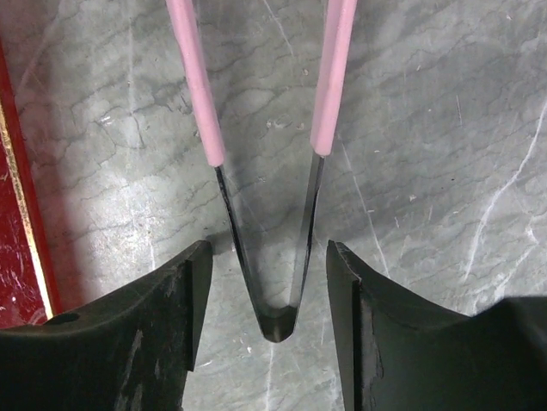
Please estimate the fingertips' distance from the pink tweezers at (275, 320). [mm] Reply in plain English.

43 mm away.

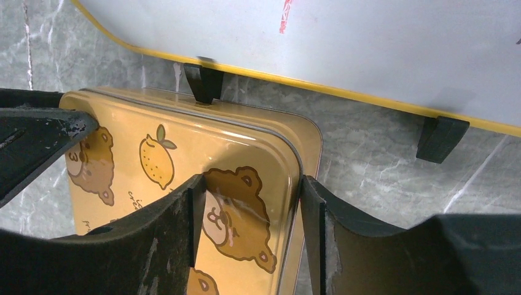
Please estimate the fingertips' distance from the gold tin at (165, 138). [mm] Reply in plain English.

57 mm away.

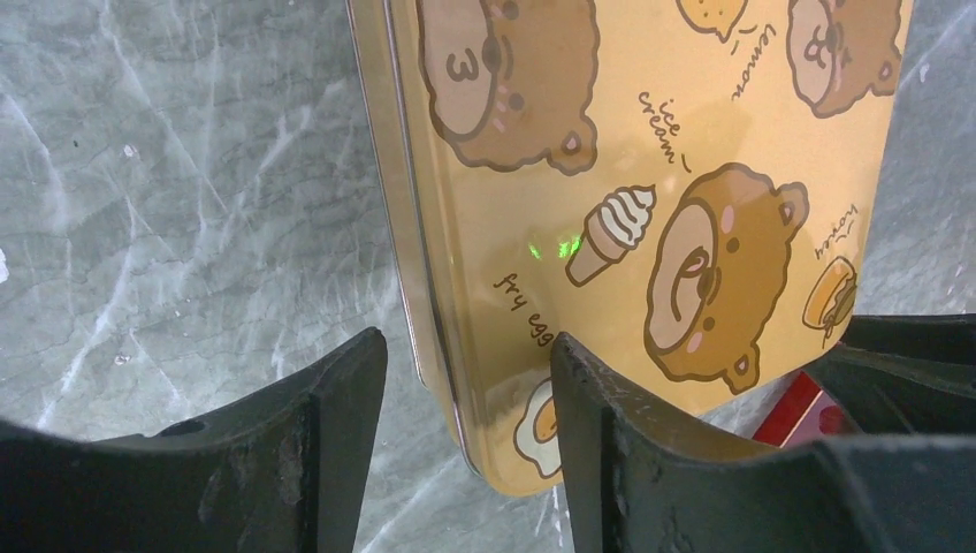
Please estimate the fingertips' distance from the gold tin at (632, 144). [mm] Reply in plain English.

75 mm away.

